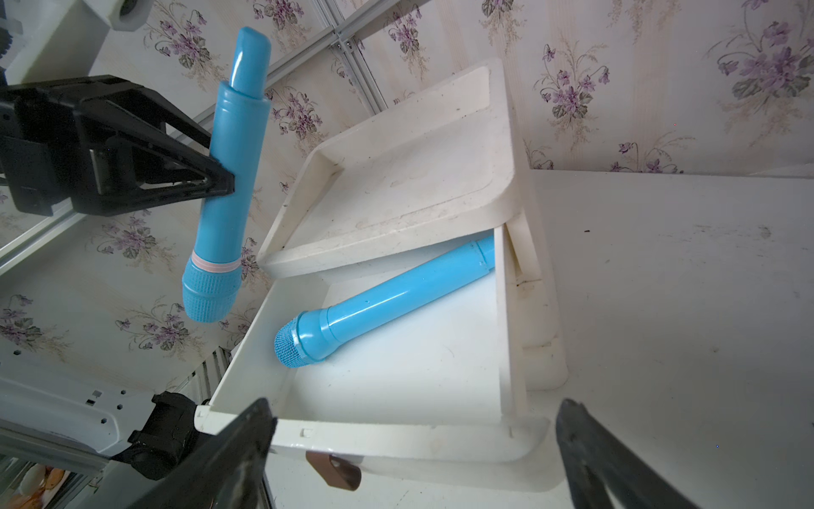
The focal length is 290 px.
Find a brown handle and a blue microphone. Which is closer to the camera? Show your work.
Brown handle: pixel (337, 471), depth ≈ 17.5 cm
Blue microphone: pixel (210, 280), depth ≈ 23.9 cm
Depths: 17.5 < 23.9
Answer: brown handle
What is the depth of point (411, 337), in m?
0.257
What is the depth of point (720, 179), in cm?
40.3
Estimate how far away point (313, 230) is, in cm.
30.9
